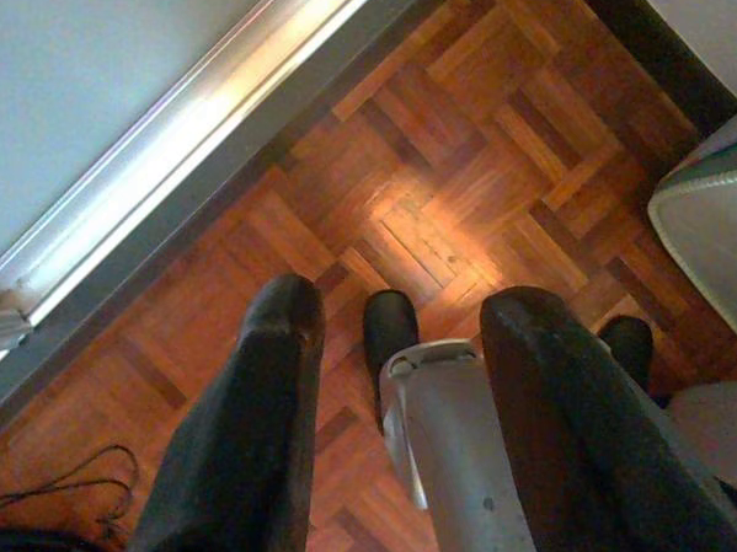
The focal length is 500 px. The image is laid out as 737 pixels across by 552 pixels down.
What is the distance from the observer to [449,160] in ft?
2.12

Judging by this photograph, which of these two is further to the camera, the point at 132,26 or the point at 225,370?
the point at 132,26

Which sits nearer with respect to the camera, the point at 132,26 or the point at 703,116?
the point at 132,26

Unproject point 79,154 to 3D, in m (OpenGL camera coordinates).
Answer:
(-0.261, 0.110, -0.451)

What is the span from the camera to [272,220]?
0.64 meters

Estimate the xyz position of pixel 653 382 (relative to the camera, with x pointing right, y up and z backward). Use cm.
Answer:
(37.5, -14.1, -65.5)

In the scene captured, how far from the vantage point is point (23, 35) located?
29.6cm

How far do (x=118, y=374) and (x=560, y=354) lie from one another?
67.2cm

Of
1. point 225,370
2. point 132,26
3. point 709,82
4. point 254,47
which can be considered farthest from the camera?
point 709,82

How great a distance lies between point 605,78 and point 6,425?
2.889 feet

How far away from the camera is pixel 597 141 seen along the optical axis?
64.2cm

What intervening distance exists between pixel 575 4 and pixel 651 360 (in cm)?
47.2

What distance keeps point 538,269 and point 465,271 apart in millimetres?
94

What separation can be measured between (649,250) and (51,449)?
812 mm

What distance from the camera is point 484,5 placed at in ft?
2.08

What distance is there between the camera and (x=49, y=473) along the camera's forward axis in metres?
0.64

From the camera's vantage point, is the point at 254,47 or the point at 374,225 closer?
the point at 254,47

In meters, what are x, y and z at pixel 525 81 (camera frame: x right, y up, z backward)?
(0.201, 0.248, -0.640)

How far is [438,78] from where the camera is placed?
639mm

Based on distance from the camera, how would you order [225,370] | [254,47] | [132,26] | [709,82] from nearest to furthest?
[225,370]
[132,26]
[254,47]
[709,82]

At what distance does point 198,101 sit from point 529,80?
407mm

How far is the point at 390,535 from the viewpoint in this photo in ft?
2.15

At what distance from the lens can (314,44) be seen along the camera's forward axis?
20.48 inches
